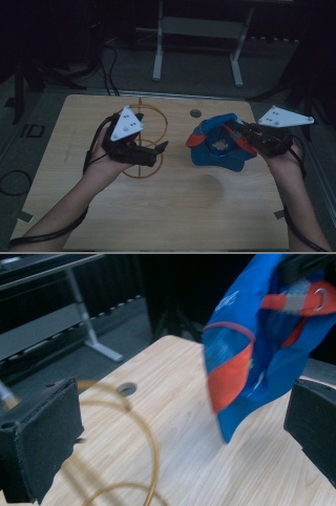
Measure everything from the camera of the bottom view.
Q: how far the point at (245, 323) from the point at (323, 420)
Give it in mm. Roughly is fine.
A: Somewhere around 155 millimetres.
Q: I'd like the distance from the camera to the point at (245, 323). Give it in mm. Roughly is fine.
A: 216 millimetres.
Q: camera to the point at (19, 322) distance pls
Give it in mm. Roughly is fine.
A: Maybe 1724 millimetres.
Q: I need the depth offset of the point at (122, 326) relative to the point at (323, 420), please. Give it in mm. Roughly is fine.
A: The gap is 2098 millimetres.
